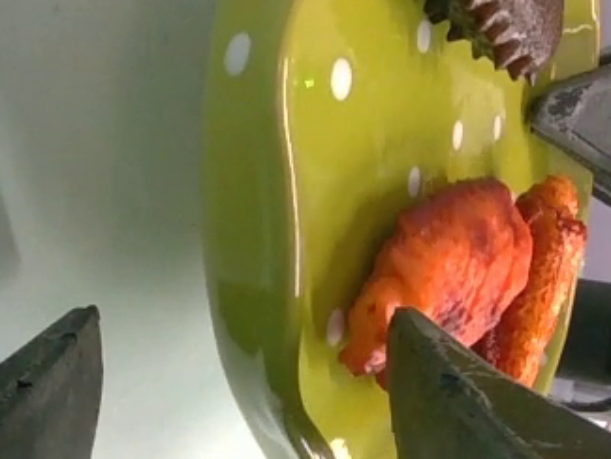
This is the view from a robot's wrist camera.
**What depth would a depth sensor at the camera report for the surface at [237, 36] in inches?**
4.6in

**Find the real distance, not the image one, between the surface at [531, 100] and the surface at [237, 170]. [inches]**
6.5in

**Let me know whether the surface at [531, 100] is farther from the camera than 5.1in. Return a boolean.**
true

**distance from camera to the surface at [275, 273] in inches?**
4.7in

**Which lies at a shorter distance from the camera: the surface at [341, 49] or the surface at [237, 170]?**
the surface at [237, 170]

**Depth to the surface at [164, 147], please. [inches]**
7.4in

